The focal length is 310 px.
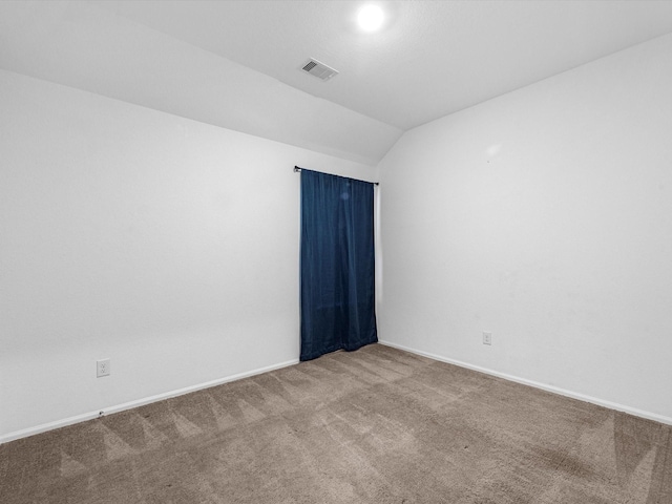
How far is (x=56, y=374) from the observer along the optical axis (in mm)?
2119

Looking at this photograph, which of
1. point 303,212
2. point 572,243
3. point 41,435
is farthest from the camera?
point 303,212

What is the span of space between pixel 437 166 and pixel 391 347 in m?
2.22

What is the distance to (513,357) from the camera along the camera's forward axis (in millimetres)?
2842

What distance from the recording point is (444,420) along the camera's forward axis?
7.11 feet

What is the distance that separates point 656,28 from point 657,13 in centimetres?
19

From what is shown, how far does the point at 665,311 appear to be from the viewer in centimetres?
213

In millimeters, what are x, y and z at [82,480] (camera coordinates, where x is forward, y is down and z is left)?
(1619, 1182, 1312)

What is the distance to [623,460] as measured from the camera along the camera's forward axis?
1.73 meters

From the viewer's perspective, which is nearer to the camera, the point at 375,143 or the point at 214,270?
the point at 214,270

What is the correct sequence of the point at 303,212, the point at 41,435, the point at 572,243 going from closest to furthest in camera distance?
the point at 41,435 < the point at 572,243 < the point at 303,212

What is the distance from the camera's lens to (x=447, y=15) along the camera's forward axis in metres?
1.93

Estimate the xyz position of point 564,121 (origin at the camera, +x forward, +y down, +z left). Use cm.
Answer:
(256, -107, -187)

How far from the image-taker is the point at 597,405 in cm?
234

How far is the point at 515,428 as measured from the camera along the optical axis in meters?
2.05

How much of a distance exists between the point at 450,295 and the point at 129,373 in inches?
117

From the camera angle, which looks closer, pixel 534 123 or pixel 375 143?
pixel 534 123

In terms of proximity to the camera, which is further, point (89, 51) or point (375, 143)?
point (375, 143)

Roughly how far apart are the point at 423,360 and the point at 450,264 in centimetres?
109

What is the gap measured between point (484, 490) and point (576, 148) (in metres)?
2.51

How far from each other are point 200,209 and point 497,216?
2.74 metres

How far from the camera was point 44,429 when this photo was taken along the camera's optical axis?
2.06 m

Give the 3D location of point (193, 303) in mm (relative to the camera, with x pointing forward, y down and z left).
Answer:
(2705, 449, 1230)
